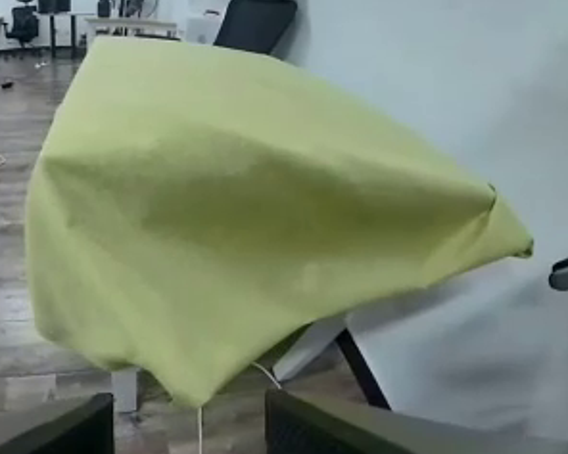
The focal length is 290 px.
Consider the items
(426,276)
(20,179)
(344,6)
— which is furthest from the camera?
(20,179)

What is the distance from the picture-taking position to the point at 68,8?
3.133m

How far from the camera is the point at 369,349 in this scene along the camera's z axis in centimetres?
96.6

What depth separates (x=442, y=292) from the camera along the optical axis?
775 millimetres

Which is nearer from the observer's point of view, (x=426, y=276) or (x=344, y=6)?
(x=426, y=276)

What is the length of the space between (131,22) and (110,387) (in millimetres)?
2915

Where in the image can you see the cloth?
(227, 207)

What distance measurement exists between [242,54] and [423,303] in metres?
0.930

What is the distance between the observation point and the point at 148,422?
60.4 cm

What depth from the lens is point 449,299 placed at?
756 mm

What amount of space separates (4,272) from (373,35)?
60.61 inches

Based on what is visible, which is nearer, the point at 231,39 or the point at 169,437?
the point at 169,437

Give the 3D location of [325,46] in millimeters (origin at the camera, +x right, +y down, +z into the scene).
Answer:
(195, -710, 1101)

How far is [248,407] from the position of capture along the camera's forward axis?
2.494 feet

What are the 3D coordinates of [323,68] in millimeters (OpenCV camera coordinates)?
(181, -629, 1125)

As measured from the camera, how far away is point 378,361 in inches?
36.60

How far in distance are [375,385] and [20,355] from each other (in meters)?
1.144

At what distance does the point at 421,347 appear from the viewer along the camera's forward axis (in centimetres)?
81.7
